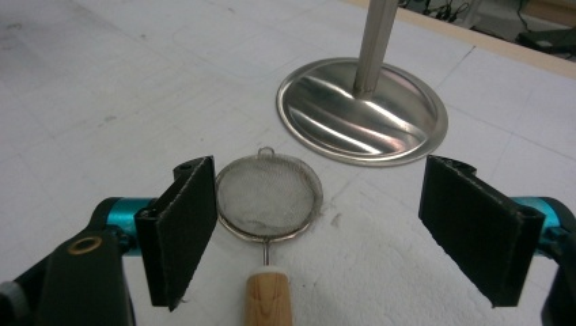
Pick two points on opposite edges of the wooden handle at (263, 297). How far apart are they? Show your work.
Real size ≈ 2.2 cm
Endpoints: (245, 297), (290, 297)
Size in pixels = 290 - 245 = 45 px
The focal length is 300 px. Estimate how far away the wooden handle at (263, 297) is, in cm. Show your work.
Depth = focal length * real size / size in pixels = 300 * 2.2 / 45 = 14.7 cm
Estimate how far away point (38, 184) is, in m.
0.198
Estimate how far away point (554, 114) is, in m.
0.255
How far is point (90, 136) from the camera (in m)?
0.229
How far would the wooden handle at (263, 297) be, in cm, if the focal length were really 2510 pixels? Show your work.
Depth = focal length * real size / size in pixels = 2510 * 2.2 / 45 = 122.7 cm
